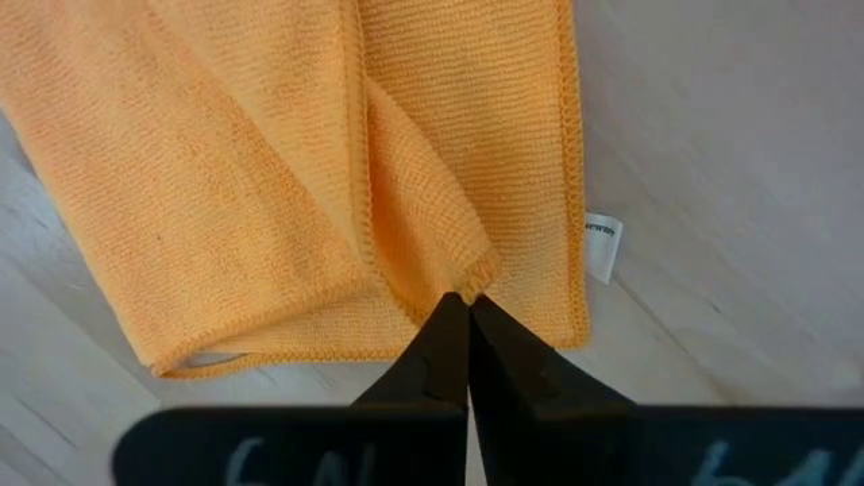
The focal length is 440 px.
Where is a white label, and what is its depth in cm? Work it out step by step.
Pixel: (602, 249)
Edge pixels: (594, 278), (605, 215)
Size in pixels = sqrt((605 - 594)^2 + (278 - 215)^2) = 64 px
True size: about 2.1 cm
Depth = focal length * true size / size in pixels = 440 * 2.1 / 64 = 14.4 cm
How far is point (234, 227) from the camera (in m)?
0.16
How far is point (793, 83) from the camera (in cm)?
11.4
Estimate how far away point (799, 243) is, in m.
0.13
